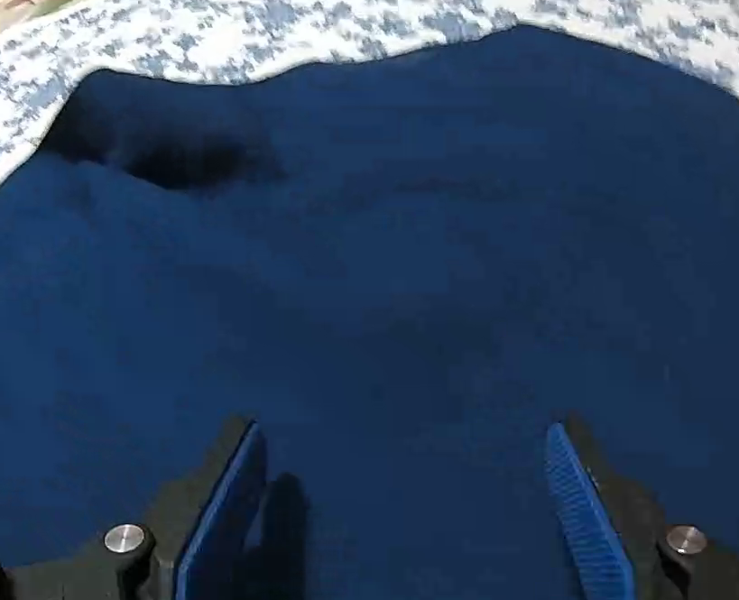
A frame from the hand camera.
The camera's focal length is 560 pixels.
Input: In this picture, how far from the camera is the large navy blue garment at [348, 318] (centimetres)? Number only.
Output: 17.6
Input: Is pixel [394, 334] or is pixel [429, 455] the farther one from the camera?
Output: pixel [394, 334]
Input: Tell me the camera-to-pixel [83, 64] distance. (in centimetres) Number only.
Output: 41.6
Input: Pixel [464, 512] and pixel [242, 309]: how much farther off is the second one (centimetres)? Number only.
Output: 4.6
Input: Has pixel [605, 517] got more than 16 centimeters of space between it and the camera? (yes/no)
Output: no
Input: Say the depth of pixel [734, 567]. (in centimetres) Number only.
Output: 6.3
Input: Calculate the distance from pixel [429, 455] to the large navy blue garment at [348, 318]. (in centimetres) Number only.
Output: 5.2
